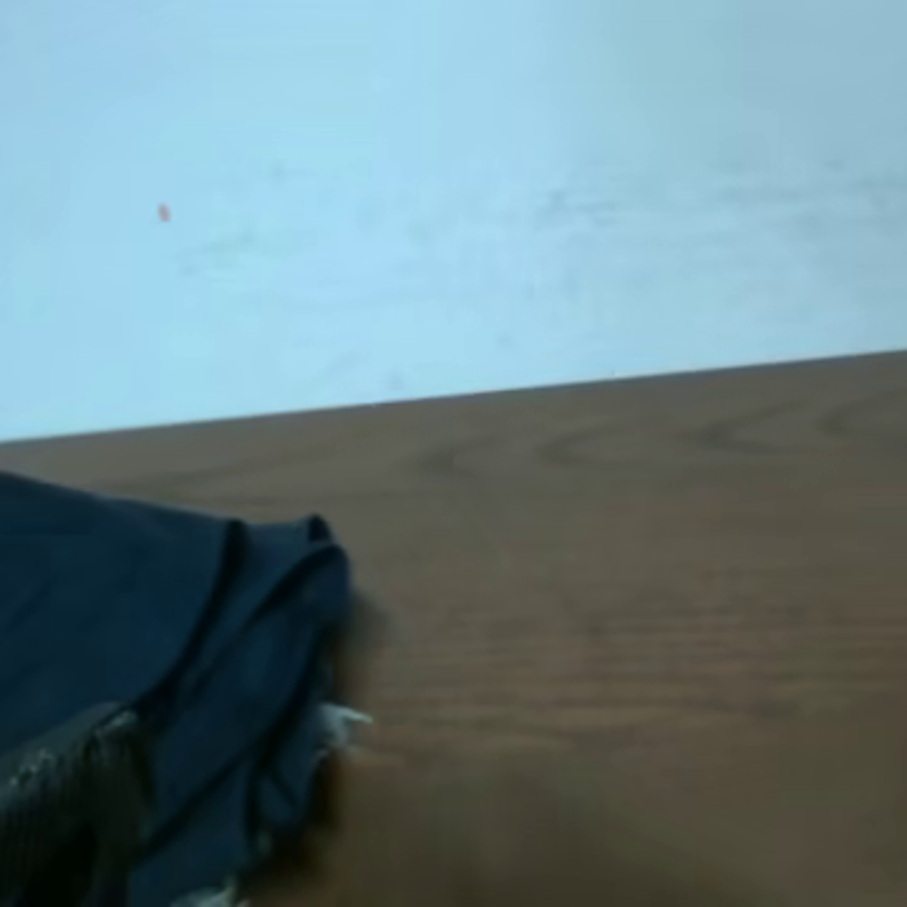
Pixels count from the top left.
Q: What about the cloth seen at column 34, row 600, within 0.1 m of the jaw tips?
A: nope
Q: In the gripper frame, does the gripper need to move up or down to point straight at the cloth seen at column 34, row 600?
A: down
